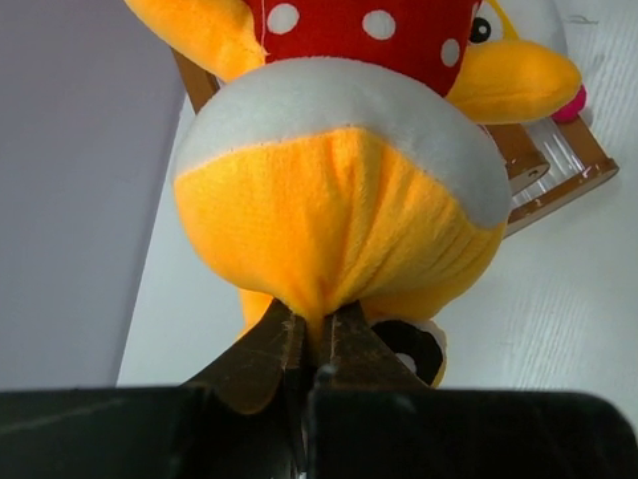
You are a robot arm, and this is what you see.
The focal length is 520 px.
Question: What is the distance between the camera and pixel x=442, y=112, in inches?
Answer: The depth is 4.7 in.

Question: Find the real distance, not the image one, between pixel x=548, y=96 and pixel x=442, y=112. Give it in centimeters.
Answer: It's about 5.1 cm.

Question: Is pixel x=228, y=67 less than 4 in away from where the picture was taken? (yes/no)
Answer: no

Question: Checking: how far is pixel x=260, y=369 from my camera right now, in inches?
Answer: Somewhere near 3.3 in.

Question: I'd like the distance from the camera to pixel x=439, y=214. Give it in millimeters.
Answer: Around 114 mm.

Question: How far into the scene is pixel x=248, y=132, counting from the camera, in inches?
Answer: The depth is 4.3 in.

